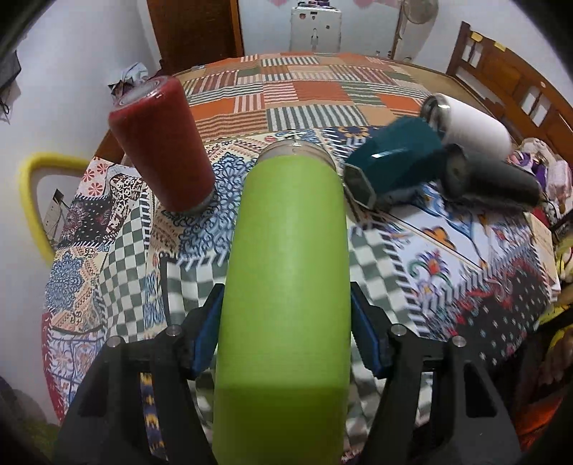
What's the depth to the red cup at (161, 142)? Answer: Approximately 12.1 centimeters.
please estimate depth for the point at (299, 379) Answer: Approximately 6.6 centimeters.
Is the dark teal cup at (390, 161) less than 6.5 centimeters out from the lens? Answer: No.
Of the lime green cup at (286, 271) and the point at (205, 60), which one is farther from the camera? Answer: The point at (205, 60).
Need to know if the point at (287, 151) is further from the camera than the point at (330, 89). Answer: No.
